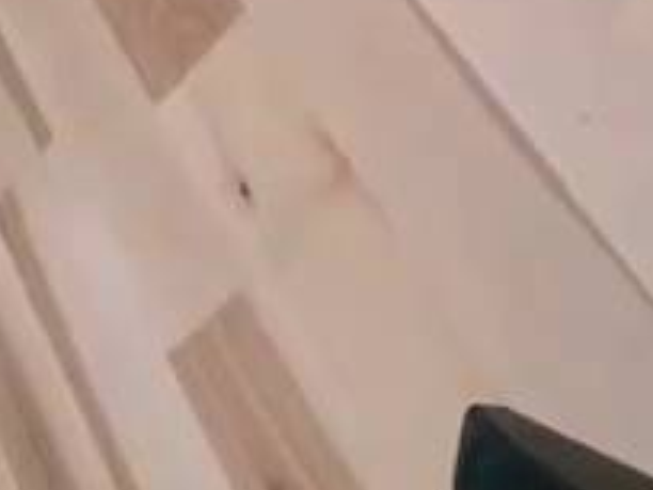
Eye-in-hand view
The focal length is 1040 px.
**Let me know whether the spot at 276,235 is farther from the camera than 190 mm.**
Yes.

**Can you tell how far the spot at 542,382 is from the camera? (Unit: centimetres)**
I'd estimate 28 cm.

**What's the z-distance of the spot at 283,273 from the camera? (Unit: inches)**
I'd estimate 13 in.

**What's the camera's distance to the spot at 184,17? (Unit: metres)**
Roughly 0.35 m from the viewpoint.

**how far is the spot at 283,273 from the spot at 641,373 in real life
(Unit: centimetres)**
Close to 11 cm.

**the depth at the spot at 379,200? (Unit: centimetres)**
About 31 cm from the camera.

